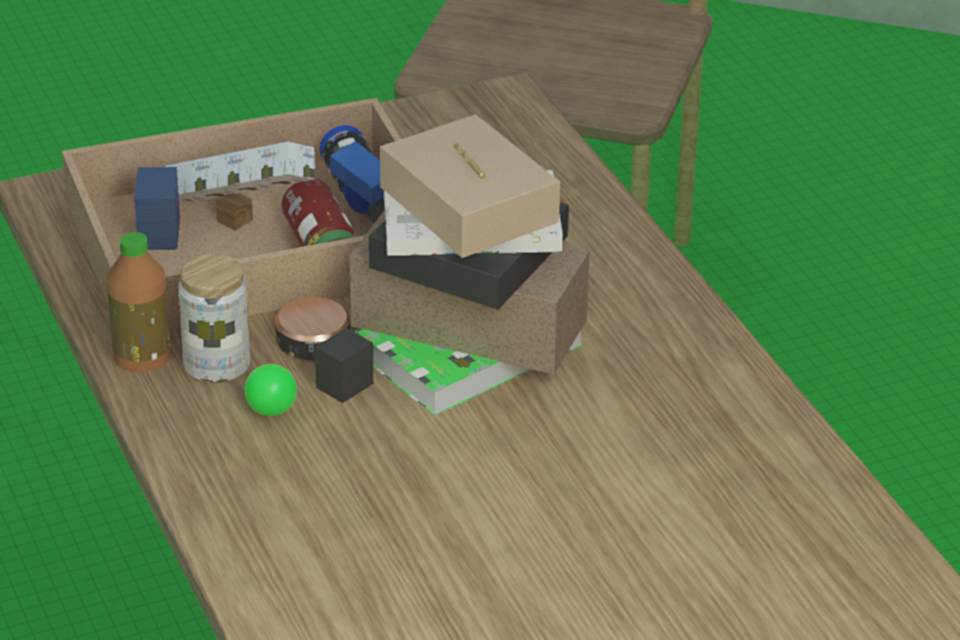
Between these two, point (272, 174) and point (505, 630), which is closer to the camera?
point (505, 630)

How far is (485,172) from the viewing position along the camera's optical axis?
9.478 ft

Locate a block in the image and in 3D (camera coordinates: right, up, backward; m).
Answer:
(158, 206), at (-0.380, 0.134, -3.164)

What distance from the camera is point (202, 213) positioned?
3266 mm

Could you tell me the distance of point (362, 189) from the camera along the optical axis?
3.197 meters

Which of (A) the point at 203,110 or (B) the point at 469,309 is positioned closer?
(B) the point at 469,309

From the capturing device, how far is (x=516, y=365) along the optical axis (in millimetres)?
2969

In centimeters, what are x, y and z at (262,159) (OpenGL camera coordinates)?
(-25.7, 19.0, -315.8)

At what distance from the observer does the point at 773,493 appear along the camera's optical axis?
2845 mm

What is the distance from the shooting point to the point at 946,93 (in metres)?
5.121

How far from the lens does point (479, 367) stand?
2967mm

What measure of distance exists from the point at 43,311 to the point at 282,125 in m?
1.301

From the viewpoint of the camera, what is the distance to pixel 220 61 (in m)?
5.187

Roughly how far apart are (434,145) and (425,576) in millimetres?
496

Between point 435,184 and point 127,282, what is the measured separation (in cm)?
36.3

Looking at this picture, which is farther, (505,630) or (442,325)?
(442,325)

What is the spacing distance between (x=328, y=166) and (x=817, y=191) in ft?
5.659

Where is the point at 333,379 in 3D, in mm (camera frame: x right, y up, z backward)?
(-162, -66, -2956)
